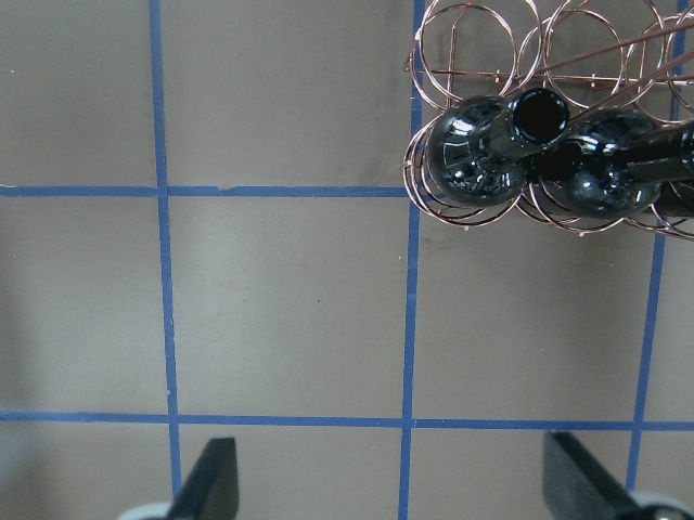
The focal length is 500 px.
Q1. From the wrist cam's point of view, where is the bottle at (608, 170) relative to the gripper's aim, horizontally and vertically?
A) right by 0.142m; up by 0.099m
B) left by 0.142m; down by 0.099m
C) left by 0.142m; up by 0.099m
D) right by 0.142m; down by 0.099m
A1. A

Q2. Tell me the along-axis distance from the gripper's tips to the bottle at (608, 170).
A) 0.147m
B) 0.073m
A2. A

